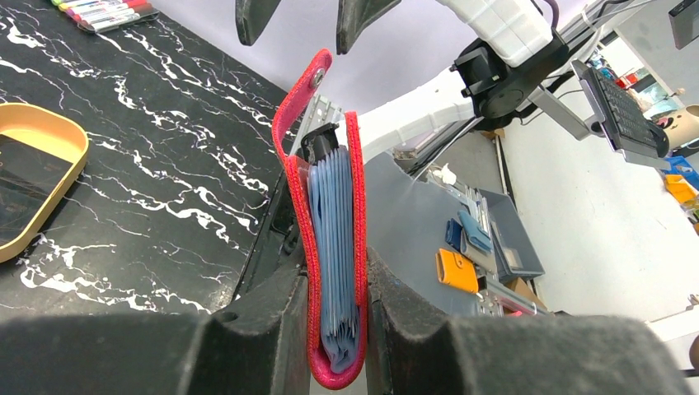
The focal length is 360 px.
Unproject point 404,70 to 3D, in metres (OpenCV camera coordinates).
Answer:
(0.128, -0.273, 0.743)

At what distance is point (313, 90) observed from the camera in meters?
0.150

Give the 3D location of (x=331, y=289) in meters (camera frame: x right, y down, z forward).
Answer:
(-0.003, 0.026, 0.104)

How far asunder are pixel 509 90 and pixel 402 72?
0.335 metres

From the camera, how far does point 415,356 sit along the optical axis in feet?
0.136

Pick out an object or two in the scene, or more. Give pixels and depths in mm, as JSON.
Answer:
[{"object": "dark card", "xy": [21, 185], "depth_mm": 398}, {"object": "gold tray", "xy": [49, 132], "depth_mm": 440}]

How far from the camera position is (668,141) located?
0.825 m

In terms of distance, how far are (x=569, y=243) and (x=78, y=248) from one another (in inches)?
105.16

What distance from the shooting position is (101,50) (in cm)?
56.3

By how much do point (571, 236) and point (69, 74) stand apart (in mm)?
2704

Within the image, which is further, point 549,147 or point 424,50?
point 549,147

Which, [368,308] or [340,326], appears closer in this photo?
[368,308]

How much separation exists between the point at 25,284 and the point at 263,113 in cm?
45.8

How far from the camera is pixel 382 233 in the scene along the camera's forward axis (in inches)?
28.24

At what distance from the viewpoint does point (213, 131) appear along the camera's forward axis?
0.608 metres

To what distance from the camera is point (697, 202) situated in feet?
6.230

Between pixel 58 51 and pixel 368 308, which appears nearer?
pixel 368 308

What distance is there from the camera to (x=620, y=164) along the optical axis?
91.53 inches
